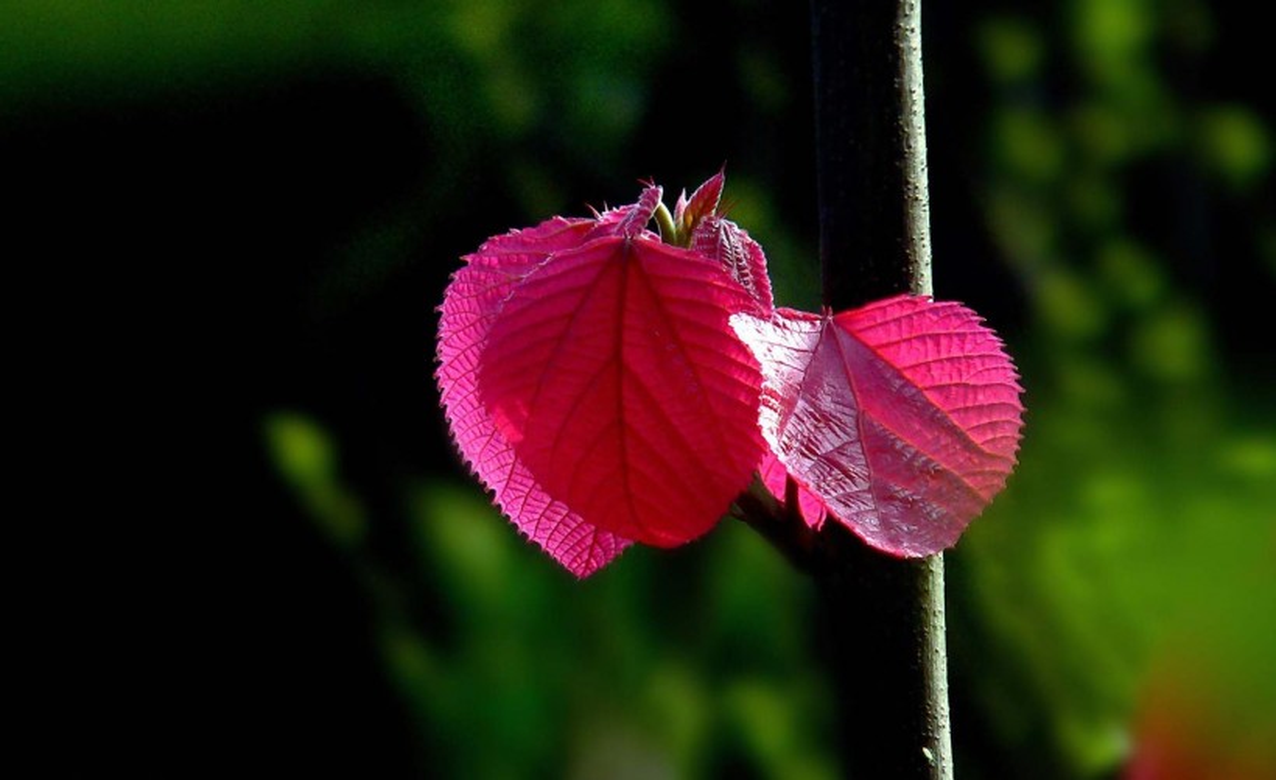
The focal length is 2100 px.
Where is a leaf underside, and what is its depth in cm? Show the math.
Position in the image: (890, 414)
Opposite edges: (738, 315), (999, 489)
Span in the image = √((999 − 738)² + (489 − 315)²) = 314 px
Physical span ≈ 5.0 cm
Distance from the camera = focal length × physical span ÷ span in the image = 2100 × 5.0 ÷ 314 = 33.4 cm
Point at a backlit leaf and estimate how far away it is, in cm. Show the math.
Position in the image: (627, 385)
Opposite edges: (571, 251), (693, 537)
Span in the image = √((693 − 571)² + (537 − 251)²) = 311 px
Physical span ≈ 4.8 cm
Distance from the camera = focal length × physical span ÷ span in the image = 2100 × 4.8 ÷ 311 = 32.4 cm
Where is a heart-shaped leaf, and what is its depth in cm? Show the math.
Position in the image: (475, 419)
Opposite edges: (487, 242), (571, 572)
Span in the image = √((571 − 487)² + (572 − 242)²) = 341 px
Physical span ≈ 5.7 cm
Distance from the camera = focal length × physical span ÷ span in the image = 2100 × 5.7 ÷ 341 = 35.1 cm
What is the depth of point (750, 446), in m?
0.318
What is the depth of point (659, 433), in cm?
32.4
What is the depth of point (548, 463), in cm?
32.4
